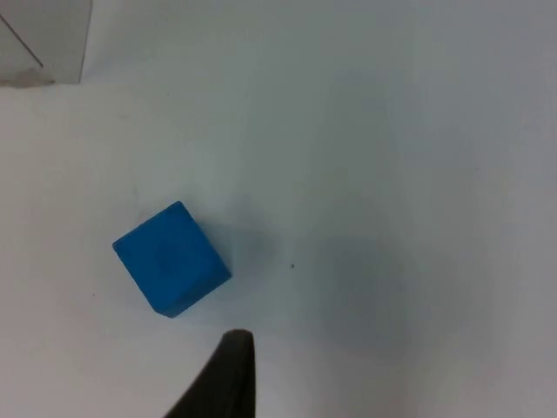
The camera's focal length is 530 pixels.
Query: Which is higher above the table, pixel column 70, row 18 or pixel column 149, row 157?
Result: pixel column 70, row 18
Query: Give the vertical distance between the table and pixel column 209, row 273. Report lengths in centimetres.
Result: 5.0 cm
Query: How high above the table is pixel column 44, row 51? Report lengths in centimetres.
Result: 4.5 cm
